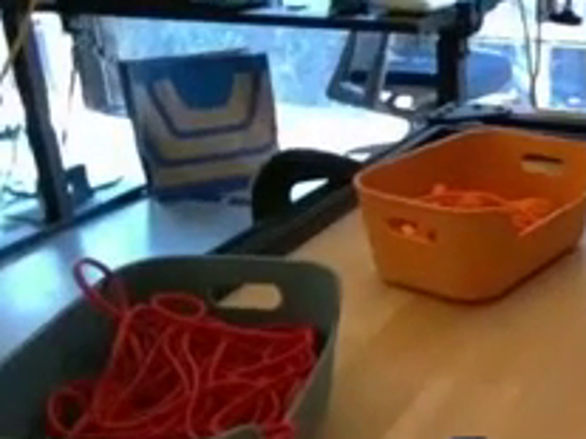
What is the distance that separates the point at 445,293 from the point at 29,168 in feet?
10.241

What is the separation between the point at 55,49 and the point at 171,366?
128.50 inches

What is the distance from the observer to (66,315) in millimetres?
403

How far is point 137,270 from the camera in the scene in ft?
1.454

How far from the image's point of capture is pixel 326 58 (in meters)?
3.194

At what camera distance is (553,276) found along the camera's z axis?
0.534 meters

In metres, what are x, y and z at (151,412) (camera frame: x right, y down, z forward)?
(-0.053, 0.076, 0.378)

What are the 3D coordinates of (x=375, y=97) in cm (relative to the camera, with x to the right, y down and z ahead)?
(25.9, -37.0, 288.4)

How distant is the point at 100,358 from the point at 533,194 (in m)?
0.319

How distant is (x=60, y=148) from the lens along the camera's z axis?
3077mm

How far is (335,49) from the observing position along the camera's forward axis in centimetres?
316.3

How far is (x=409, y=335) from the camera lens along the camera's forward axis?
481mm

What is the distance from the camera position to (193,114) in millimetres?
3244

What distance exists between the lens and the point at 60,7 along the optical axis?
2363mm

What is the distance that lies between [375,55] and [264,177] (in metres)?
2.225

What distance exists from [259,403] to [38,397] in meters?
0.083

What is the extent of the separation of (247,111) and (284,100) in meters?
0.152

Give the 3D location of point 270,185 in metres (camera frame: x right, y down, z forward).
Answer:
(-0.013, -0.023, 0.677)
